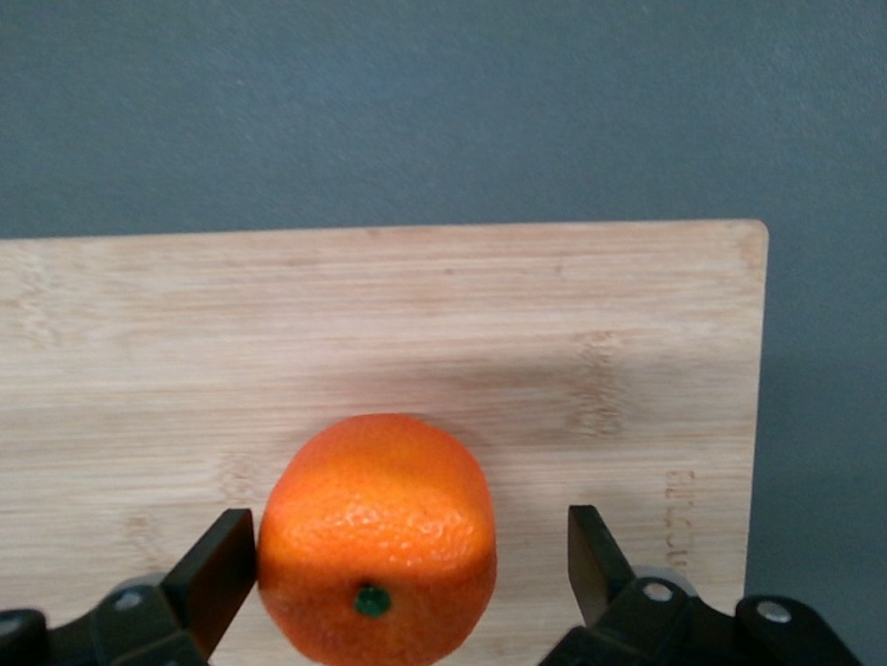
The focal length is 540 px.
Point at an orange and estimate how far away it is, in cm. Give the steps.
Pixel: (377, 533)
Edges: (259, 539), (494, 539)
Size in pixels = 494 - 259 = 235 px
True size ~ 6.0 cm
Distance = focal length * true size / size in pixels = 540 * 6.0 / 235 = 13.8 cm
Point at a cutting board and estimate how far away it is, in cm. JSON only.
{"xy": [586, 354], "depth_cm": 17.6}
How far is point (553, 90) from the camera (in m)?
0.177
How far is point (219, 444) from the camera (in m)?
0.180
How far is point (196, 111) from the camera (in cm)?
17.5
